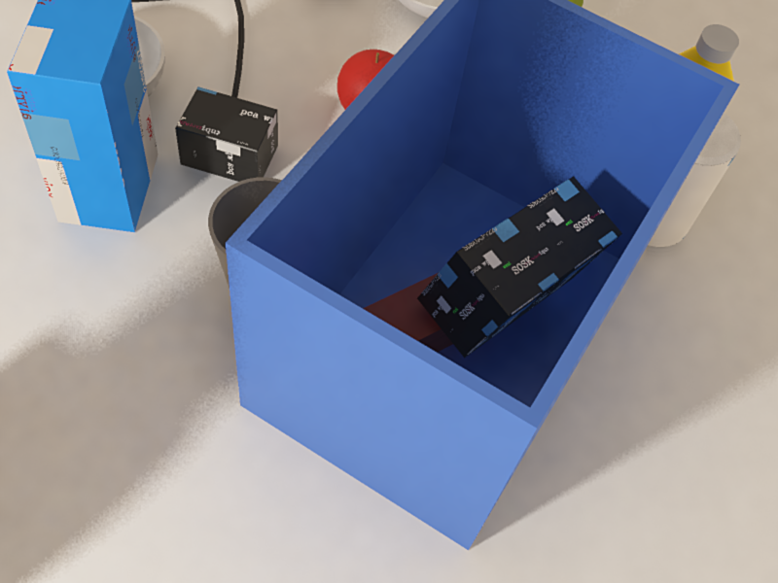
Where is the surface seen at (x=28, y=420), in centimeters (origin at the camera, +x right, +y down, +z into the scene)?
(-26.4, 9.5, 71.1)

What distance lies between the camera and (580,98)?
0.724 m

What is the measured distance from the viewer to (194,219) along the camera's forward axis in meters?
0.817

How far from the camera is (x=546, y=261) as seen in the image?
0.684m

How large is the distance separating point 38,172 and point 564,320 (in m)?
0.461

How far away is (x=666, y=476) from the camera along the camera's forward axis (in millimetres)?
735

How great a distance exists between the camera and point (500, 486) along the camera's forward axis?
58.2 centimetres

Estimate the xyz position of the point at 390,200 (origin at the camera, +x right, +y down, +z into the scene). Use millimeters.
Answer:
(1, -73, 777)

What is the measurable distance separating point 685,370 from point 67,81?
518 millimetres

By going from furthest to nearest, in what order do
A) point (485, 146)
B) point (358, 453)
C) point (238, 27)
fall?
point (238, 27) → point (485, 146) → point (358, 453)

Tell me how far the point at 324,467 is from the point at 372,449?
0.252 ft

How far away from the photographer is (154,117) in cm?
86.9

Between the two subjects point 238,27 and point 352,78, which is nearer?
point 352,78

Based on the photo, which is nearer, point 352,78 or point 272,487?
point 272,487

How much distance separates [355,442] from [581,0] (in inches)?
20.39

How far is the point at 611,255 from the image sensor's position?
2.735ft

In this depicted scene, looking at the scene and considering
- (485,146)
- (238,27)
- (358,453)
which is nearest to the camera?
(358,453)

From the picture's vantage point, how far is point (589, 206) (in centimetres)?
72.1

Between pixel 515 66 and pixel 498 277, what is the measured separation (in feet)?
0.585

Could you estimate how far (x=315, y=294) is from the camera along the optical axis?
1.750 feet

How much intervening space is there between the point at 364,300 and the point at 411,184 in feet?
0.352

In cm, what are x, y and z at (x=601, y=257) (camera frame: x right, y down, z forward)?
(18.2, -2.9, 83.1)
